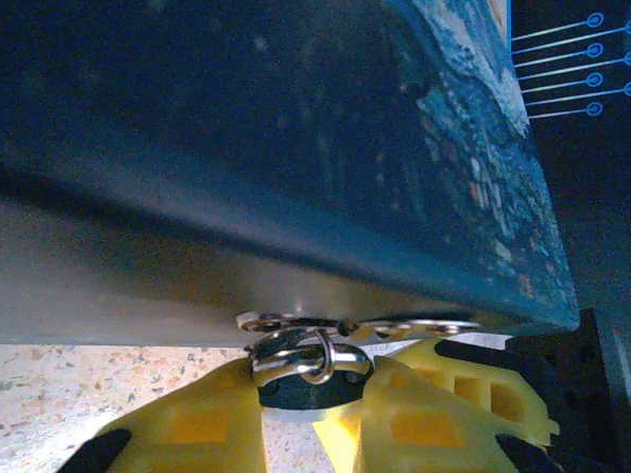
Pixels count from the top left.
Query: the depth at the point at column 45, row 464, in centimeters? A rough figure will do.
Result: 11 cm.
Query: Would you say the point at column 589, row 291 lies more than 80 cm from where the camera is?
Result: No.
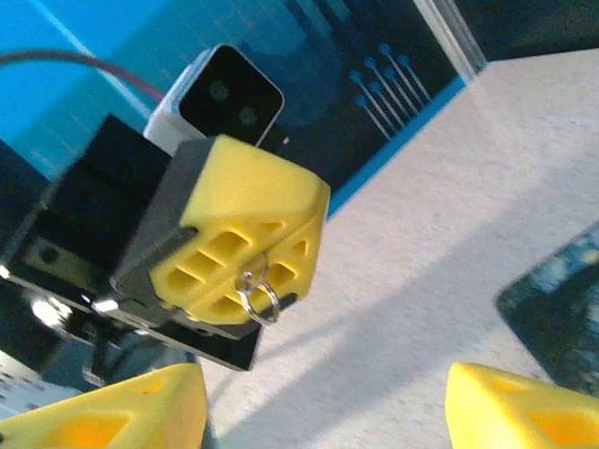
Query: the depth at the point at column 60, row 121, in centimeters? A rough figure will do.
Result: 67 cm.
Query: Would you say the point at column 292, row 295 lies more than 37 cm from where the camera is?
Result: No.
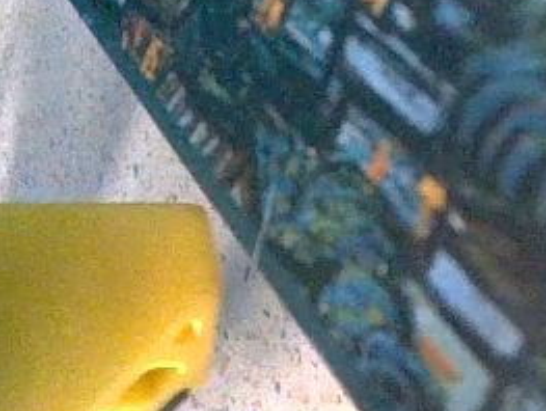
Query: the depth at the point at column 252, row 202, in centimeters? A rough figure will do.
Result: 5 cm.
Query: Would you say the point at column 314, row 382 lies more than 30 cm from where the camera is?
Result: No.
